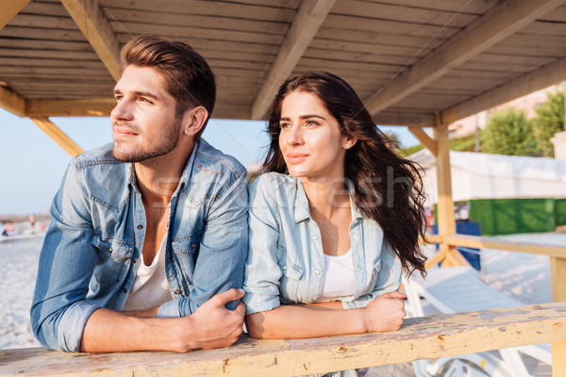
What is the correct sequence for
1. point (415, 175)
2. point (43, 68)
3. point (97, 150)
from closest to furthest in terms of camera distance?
point (97, 150), point (415, 175), point (43, 68)

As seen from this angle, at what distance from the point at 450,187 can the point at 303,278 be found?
15.1 feet

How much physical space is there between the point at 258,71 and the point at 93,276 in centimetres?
261

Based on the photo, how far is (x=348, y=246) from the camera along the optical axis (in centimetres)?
155

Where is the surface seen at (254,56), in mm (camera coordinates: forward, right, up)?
(3191, -245, 1127)

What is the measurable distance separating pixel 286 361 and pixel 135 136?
0.86 m

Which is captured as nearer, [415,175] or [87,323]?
[87,323]

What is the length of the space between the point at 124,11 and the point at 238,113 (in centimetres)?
213

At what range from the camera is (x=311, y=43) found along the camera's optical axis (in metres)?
3.04

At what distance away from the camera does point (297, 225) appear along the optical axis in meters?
1.45

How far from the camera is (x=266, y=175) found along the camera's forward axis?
1534mm

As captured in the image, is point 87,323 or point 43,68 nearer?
point 87,323

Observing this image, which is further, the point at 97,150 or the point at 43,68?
the point at 43,68

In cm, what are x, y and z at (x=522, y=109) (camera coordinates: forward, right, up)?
(2762, 1760, 580)

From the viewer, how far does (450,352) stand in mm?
1021

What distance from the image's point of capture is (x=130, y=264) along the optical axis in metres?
1.34

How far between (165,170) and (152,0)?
1528 mm

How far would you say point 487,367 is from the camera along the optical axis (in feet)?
7.66

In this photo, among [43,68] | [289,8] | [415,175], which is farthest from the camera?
[43,68]

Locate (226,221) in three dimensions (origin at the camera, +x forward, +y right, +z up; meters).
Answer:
(1.30, -0.19, -0.11)

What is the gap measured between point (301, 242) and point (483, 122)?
1847 inches

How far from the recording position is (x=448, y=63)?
9.88ft

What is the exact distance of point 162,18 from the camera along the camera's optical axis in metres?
2.57
